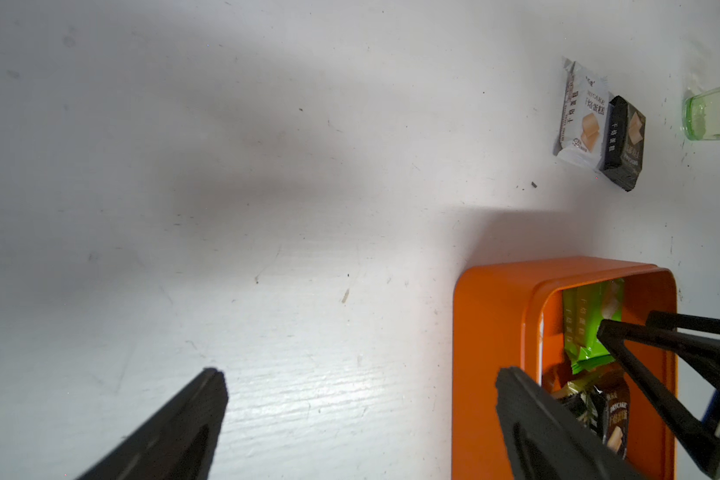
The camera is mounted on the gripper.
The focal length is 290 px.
How far off is the black packet located at (627, 122) from the hand's fingertips, in metres? -> 0.358 metres in a straight line.
The white packet located at (583, 123): left or right of the hand? -> It's right for the white packet located at (583, 123).
Determine the axial distance between the fingertips and the white packet located at (583, 123). (in metres) -> Something like 0.201 metres.
The green packet located at (592, 303) — how far ahead of the fingertips along the approach axis, in metres? -> I'd say 0.120 metres.
